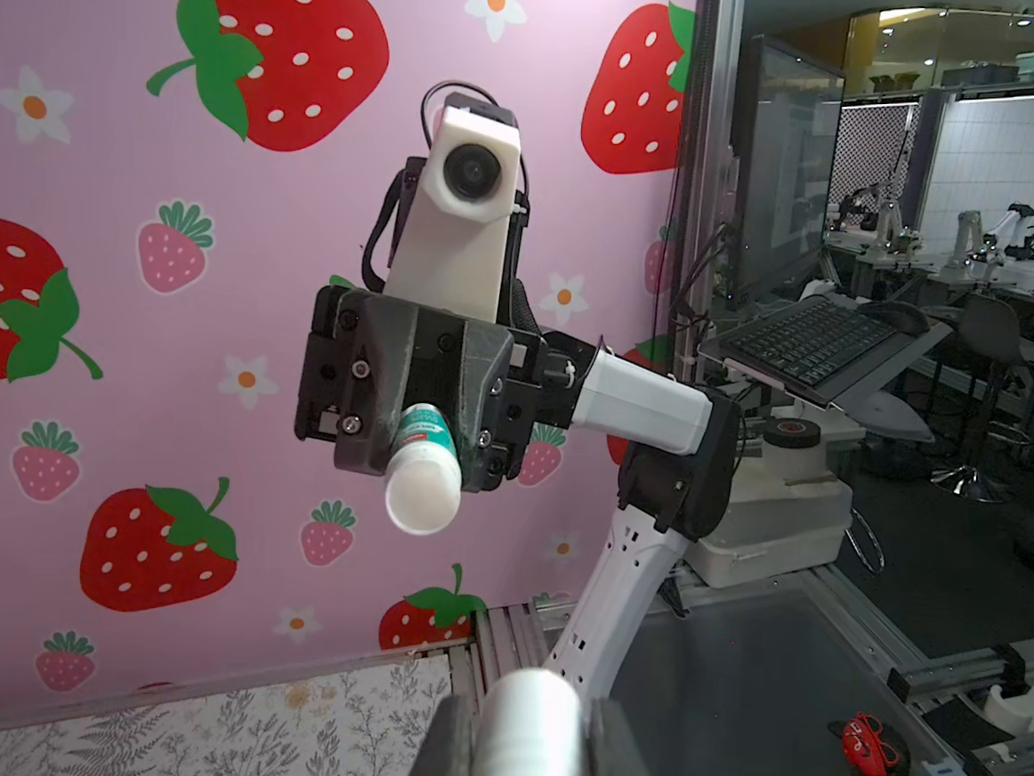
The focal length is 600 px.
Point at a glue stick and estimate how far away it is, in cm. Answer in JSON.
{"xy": [425, 473], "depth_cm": 20.4}
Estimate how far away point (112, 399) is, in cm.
64.1
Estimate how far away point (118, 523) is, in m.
0.686
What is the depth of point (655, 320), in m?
0.755
